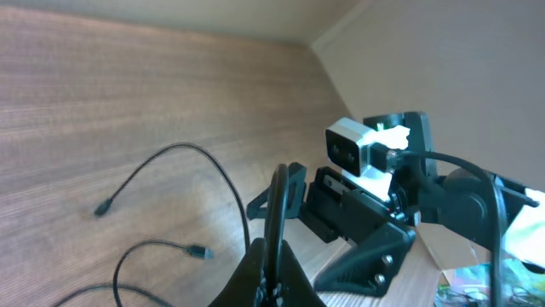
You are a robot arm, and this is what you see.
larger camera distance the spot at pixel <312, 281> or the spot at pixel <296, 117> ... The spot at pixel <296, 117>.
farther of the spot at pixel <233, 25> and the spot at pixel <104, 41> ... The spot at pixel <233, 25>.
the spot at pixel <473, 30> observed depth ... 63.9 cm.
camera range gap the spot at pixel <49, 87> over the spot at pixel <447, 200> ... 6.3 cm.
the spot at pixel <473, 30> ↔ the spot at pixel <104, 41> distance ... 76.6 cm.
